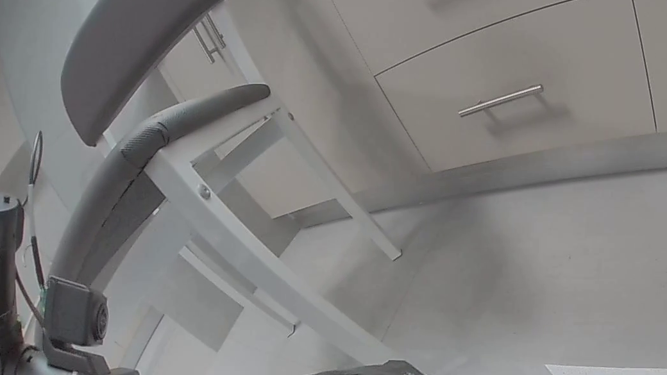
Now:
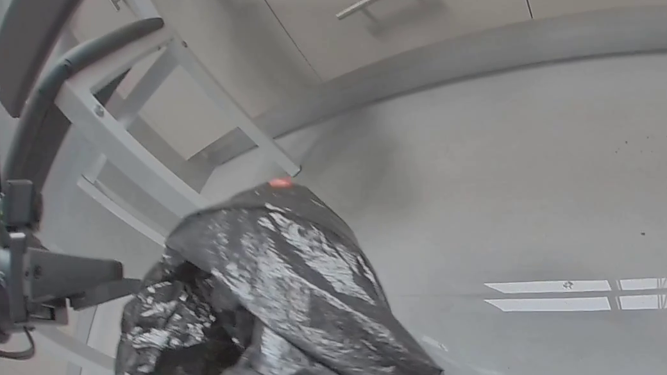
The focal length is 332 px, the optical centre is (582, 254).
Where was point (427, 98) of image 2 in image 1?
[538, 197]
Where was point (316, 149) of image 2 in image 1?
[419, 234]
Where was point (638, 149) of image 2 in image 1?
out of view
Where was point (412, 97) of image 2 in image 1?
[521, 194]
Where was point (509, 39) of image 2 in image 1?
[625, 146]
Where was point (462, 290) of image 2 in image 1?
out of view
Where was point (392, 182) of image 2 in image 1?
[512, 286]
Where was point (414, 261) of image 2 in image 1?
out of view
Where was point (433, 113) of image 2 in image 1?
[547, 215]
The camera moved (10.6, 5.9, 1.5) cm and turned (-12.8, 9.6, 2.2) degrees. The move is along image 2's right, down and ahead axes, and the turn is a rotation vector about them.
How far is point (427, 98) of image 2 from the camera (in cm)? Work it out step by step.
Match in image 1: (538, 197)
Lens distortion: too large to triangulate
Depth: about 59.3 cm
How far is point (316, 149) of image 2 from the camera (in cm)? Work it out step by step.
Match in image 1: (419, 234)
Lens distortion: too large to triangulate
Depth: about 60.4 cm
